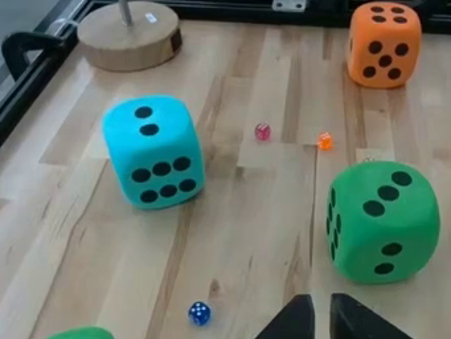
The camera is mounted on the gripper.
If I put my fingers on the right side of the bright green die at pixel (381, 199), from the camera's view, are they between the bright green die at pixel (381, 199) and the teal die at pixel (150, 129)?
No.

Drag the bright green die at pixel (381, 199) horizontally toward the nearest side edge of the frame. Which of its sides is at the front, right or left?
Right.

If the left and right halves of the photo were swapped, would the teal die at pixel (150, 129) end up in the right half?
Yes.

